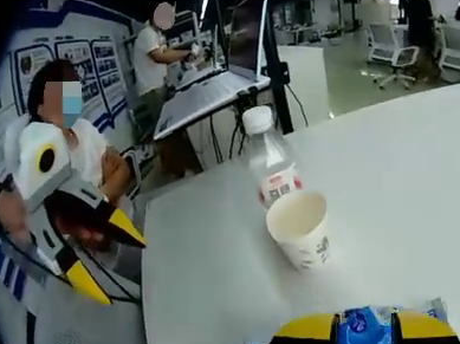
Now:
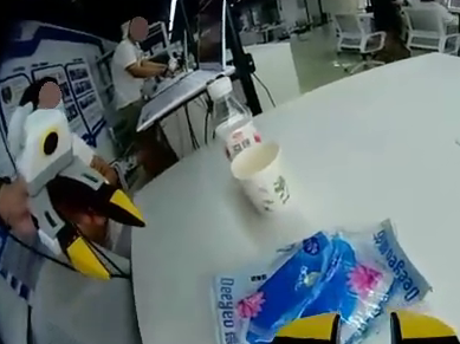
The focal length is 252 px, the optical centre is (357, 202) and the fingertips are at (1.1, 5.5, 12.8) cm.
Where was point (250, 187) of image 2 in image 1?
[289, 249]
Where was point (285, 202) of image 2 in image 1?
[325, 260]
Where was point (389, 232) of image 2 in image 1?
[441, 316]
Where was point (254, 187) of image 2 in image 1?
[295, 249]
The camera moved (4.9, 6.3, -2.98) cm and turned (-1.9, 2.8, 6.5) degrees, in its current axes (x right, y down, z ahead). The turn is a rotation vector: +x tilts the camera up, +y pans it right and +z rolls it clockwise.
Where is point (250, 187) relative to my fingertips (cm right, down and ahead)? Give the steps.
Same point in image 1: (289, 249)
Lens distortion: small
Corrected for the turn = (289, 249) rotated by (1.9, -2.8, -6.5) degrees = (281, 249)
Parallax in y = 249 - 187 = 62 px
Pixels from centre = 249 - 202 = 47 px
Depth = (focal length * move down - pixels from centre * move ahead) / parallax = (252 * 6.3 - 47 * (-2.98)) / 62 = (1587.6 - (-140.06)) / 62 = 1727.66 / 62 = 27.9 cm
Right of the camera ≈ -12.8 cm
Down from the camera ≈ -1.8 cm
Offset = (right, down, depth) - fingertips = (-12.8, -1.8, 27.9) - (1.1, 5.5, 12.8) = (-13.9, -7.3, 15.1) cm
Is that point where the fingertips would close? no
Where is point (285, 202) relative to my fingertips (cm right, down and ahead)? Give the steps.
Same point in image 1: (325, 260)
Lens distortion: small
Corrected for the turn = (325, 260) rotated by (1.9, -2.8, -6.5) degrees = (319, 256)
Parallax in y = 256 - 202 = 54 px
Pixels from centre = 256 - 202 = 54 px
Depth = (focal length * move down - pixels from centre * move ahead) / parallax = (252 * 6.3 - 54 * (-2.98)) / 54 = (1587.6 - (-160.92)) / 54 = 1748.52 / 54 = 32.4 cm
Right of the camera ≈ -9.6 cm
Down from the camera ≈ 0.0 cm
Offset = (right, down, depth) - fingertips = (-9.6, 0.0, 32.4) - (1.1, 5.5, 12.8) = (-10.7, -5.5, 19.6) cm
Is that point where the fingertips would close? no
